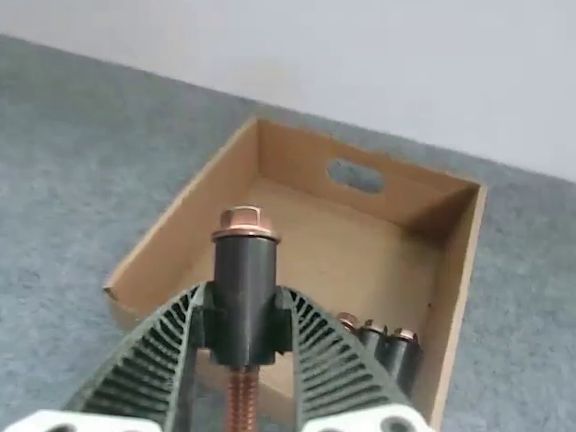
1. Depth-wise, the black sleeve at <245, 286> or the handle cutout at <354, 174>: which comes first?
The black sleeve.
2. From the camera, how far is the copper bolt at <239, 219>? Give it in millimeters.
120mm.
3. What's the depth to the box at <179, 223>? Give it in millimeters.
273mm.
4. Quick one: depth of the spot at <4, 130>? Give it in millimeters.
417mm.
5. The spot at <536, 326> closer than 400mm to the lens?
Yes.
